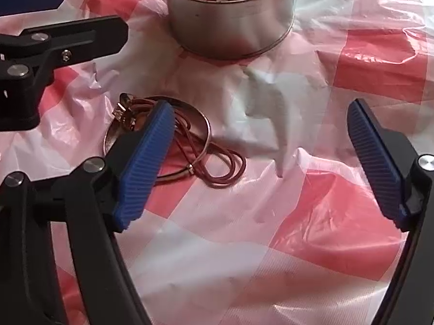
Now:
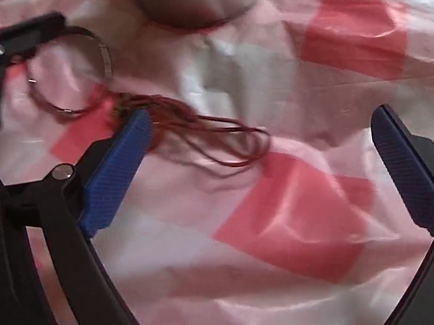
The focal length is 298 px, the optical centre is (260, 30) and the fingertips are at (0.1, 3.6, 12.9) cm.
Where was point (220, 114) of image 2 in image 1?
[263, 138]
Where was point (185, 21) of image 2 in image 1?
[224, 53]
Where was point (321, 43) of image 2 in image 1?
[352, 71]
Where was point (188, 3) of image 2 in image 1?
[226, 37]
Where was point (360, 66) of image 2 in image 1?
[387, 91]
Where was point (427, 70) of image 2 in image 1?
out of view
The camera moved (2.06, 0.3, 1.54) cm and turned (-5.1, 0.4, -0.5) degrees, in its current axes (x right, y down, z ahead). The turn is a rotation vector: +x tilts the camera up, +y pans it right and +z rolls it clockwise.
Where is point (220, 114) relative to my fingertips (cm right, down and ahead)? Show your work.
In image 1: (263, 138)
Lens distortion: small
Corrected for the turn = (263, 138) rotated by (5.1, -0.4, 0.5) degrees = (260, 109)
Disparity in x = 260 - 220 = 40 px
Pixels from centre = 260 - 260 = 0 px
Depth = (focal length * move right - pixels from centre * move ahead) / disparity = (298 * 2.06 - 0 * 1.54) / 40 = (613.88 - 0) / 40 = 613.88 / 40 = 15.3 cm
Right of the camera = (x - centre x) * depth / focal length = (220 - 260) * 15.3 / 298 = -2.1 cm
Down from the camera = (y - centre y) * depth / focal length = (114 - 30) * 15.3 / 298 = 4.3 cm
Offset = (right, down, depth) - fingertips = (-2.1, 4.3, 15.3) - (0.1, 3.6, 12.9) = (-2.2, 0.7, 2.4) cm
If I closed now, would that point be between the fingertips? no
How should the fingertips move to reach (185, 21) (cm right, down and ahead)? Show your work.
In image 1: (224, 53)
Lens distortion: small
Corrected for the turn = (224, 53) rotated by (5.1, -0.4, 0.5) degrees = (222, 26)
Disparity in x = 222 - 185 = 37 px
Pixels from centre = 222 - 260 = -38 px
Depth = (focal length * move right - pixels from centre * move ahead) / disparity = (298 * 2.06 - (-38) * 1.54) / 37 = (613.88 - (-58.52)) / 37 = 672.4 / 37 = 18.2 cm
Right of the camera = (x - centre x) * depth / focal length = (185 - 260) * 18.2 / 298 = -4.6 cm
Down from the camera = (y - centre y) * depth / focal length = (21 - 30) * 18.2 / 298 = -0.5 cm
Offset = (right, down, depth) - fingertips = (-4.6, -0.5, 18.2) - (0.1, 3.6, 12.9) = (-4.7, -4.1, 5.3) cm
If I closed now, would that point be between the fingertips? no
